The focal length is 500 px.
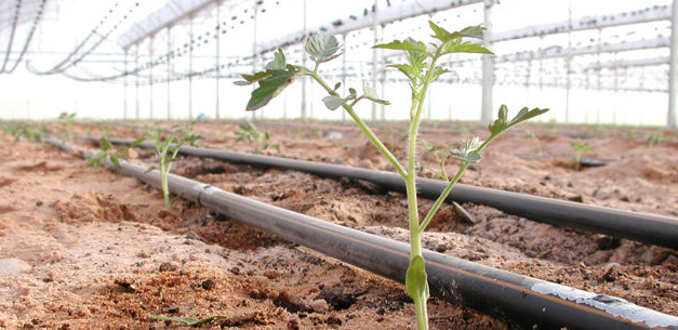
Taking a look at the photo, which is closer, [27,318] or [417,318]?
[417,318]

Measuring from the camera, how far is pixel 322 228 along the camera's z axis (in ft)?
6.30

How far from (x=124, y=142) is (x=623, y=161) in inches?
264

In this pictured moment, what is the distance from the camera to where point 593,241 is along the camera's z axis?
2.21 metres

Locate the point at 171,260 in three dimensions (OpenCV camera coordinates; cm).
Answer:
(-61, 35, 185)

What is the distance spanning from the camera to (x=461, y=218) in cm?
264

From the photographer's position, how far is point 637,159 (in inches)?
203

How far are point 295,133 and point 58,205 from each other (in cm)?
1101

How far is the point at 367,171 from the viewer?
3367 millimetres

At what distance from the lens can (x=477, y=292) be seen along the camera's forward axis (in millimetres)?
1312

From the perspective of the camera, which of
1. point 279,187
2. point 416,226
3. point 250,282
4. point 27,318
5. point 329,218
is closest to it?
point 416,226

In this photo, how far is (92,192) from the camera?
10.3 feet

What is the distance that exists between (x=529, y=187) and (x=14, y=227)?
9.47 feet

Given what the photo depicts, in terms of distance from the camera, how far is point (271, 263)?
1.94 metres

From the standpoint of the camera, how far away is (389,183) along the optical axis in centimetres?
310

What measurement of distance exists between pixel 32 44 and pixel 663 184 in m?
30.6

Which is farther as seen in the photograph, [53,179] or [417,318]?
[53,179]

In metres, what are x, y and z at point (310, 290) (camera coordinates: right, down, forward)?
(-0.09, 0.40, 1.62)

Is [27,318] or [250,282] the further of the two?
[250,282]

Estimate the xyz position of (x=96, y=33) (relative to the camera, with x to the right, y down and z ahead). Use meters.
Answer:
(-10.84, -5.90, 22.48)

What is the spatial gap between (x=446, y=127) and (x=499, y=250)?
46.4 feet

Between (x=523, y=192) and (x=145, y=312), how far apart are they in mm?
2413

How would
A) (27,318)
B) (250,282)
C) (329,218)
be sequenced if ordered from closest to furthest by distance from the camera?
(27,318) → (250,282) → (329,218)
